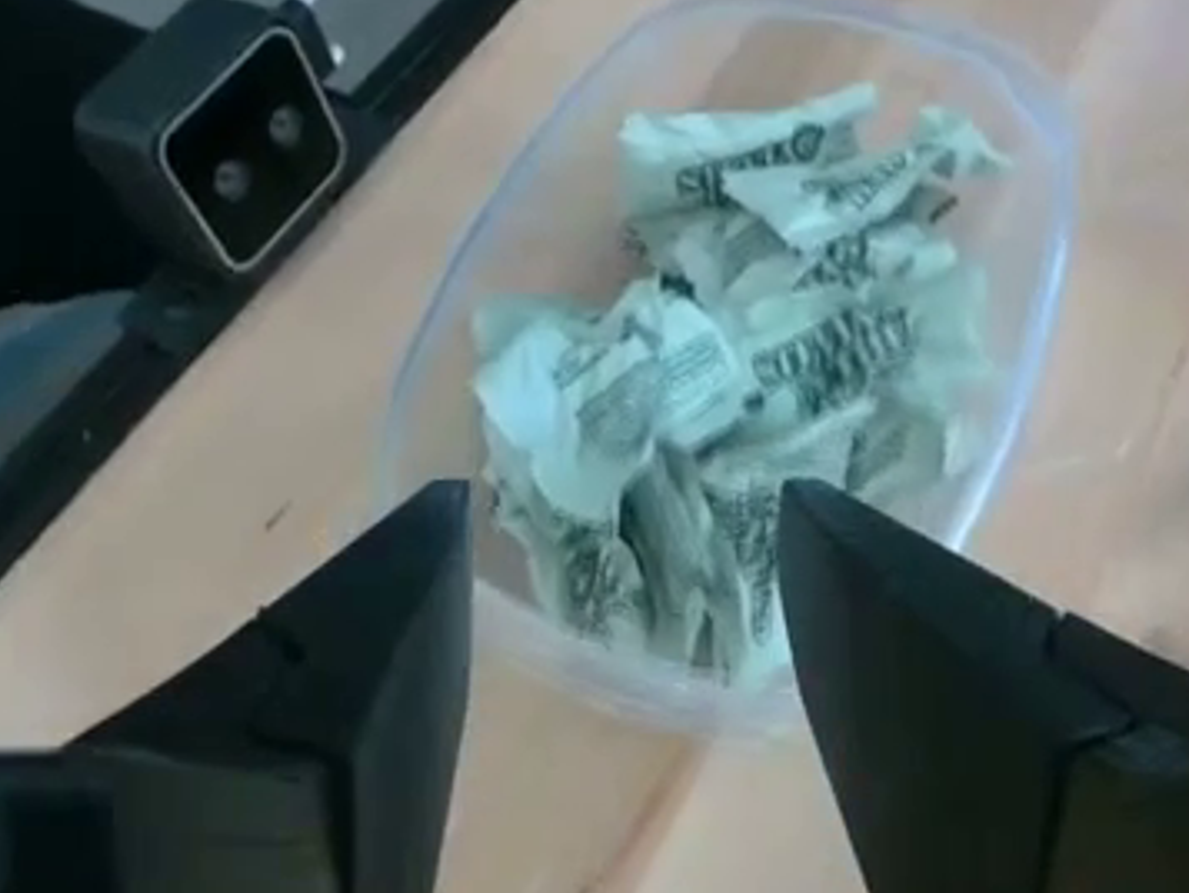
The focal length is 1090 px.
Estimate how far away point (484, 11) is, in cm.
30.0
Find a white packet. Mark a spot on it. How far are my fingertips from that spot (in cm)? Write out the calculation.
Where the fingertips would meet: at (648, 542), depth ~ 10.9 cm
White packet: at (681, 148), depth ~ 20.3 cm
Ahead = object depth - fingertip depth = 20.3 - 10.9 = 9.4 cm
Right of the fingertips ~ 1.5 cm
Down from the fingertips ~ -5.7 cm
Total distance = sqrt(ahead**2 + right**2 + down**2) = sqrt(9.4**2 + 1.5**2 + (-5.7)**2) = 11.1 cm
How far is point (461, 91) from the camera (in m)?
0.286
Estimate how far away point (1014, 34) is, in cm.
27.4
